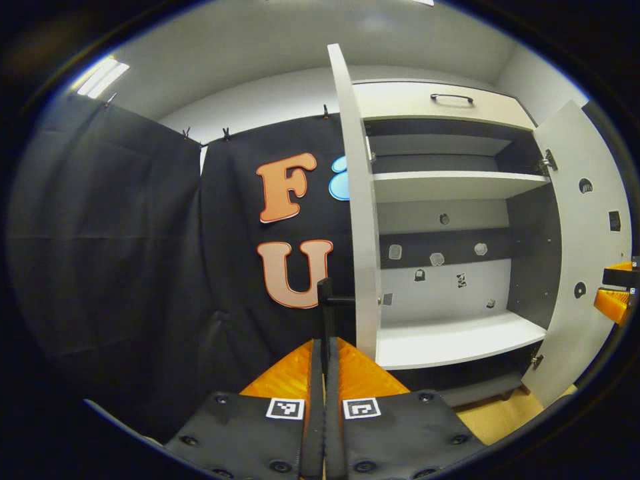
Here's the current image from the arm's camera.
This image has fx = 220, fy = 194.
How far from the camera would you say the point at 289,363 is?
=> Roughly 9.0 centimeters.
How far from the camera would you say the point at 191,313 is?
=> Roughly 68.0 centimeters.
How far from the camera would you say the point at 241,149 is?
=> Roughly 76.0 centimeters.
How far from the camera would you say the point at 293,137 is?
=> Roughly 71.3 centimeters.
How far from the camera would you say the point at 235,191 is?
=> Roughly 75.1 centimeters.
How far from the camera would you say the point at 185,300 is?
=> Roughly 67.2 centimeters.
